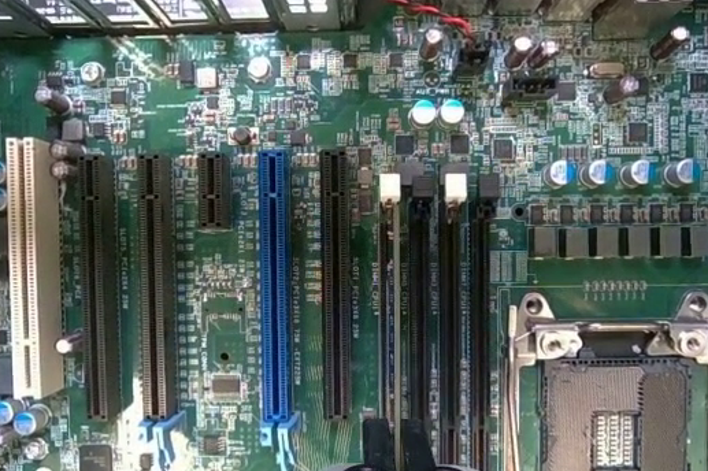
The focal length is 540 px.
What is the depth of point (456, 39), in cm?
18.2
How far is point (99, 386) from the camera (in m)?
0.18
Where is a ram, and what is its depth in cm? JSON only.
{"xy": [393, 347], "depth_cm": 18.4}
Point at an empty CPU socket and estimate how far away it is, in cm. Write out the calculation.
Position in the image: (611, 423)
Edge pixels: (544, 436), (684, 439)
Span in pixels = √((684 − 544)² + (439 − 436)²) = 140 px
Real span ≈ 4.8 cm
Depth = focal length × real span ÷ span in pixels = 540 × 4.8 ÷ 140 = 18.5 cm
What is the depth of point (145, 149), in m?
0.19
